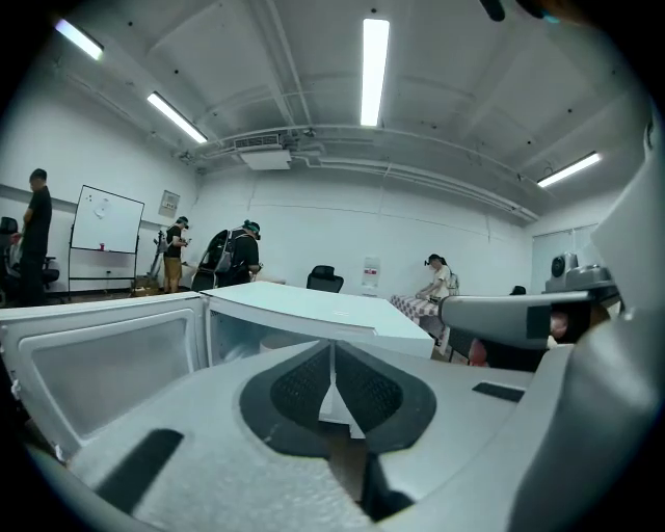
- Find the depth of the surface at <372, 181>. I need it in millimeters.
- Around 2725 millimeters
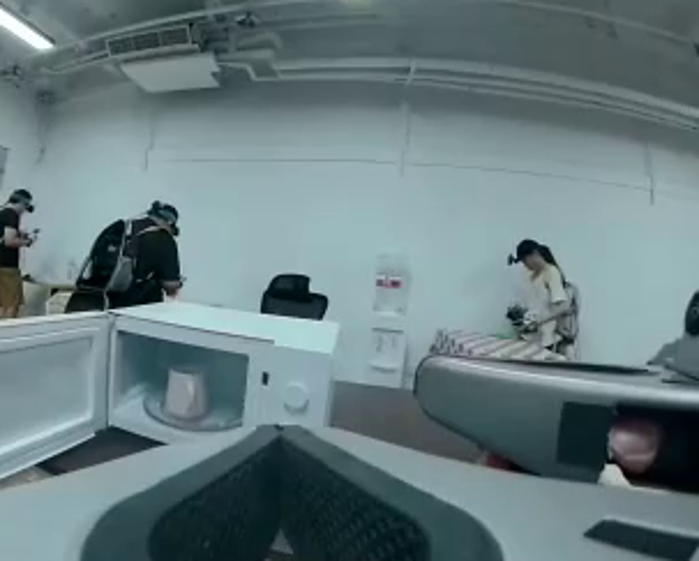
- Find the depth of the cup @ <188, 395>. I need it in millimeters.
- Around 610 millimeters
